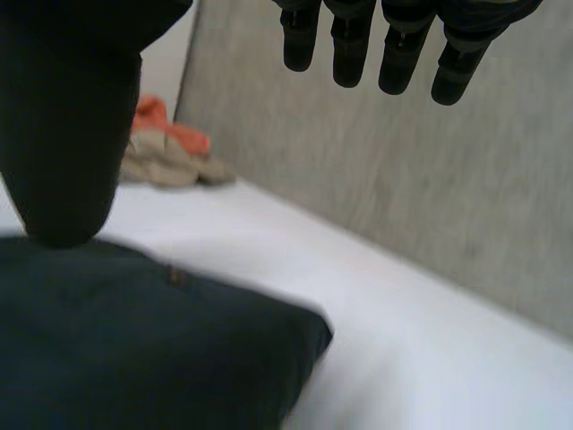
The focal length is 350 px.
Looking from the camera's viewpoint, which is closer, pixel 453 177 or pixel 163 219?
pixel 163 219

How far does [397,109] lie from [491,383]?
0.459 m

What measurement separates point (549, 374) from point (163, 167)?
2.012 feet

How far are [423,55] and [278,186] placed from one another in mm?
383

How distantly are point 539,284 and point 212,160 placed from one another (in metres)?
0.614

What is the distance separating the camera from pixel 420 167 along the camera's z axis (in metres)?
0.627

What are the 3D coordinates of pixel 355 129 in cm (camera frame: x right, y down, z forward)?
(14.1, -16.1, 68.6)

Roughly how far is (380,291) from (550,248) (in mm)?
283

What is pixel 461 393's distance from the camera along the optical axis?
0.328 metres

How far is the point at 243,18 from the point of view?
0.809 metres

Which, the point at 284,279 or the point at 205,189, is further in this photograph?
the point at 205,189

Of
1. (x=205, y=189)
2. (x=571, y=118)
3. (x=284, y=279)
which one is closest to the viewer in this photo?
(x=284, y=279)

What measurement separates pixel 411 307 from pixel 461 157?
0.280 metres

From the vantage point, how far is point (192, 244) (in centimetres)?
44.4

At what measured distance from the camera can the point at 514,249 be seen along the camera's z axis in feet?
1.834

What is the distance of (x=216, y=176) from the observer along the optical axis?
714mm

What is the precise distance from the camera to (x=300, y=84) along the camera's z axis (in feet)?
2.438

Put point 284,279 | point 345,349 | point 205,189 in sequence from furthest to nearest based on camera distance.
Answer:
point 205,189, point 284,279, point 345,349

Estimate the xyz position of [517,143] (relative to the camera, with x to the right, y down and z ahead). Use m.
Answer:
(0.363, -0.106, 0.544)

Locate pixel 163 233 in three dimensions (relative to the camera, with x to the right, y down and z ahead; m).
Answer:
(-0.152, 0.027, 0.446)

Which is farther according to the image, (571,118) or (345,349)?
(571,118)

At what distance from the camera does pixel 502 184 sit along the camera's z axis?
56.0cm

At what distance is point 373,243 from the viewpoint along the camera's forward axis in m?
0.687
